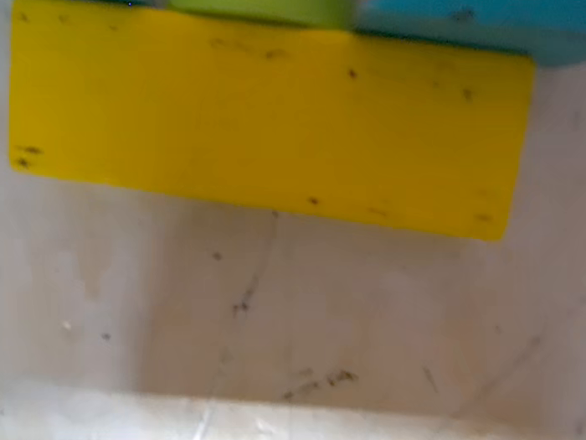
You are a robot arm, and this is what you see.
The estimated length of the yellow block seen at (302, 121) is 9 cm.
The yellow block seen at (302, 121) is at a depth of 10 cm.
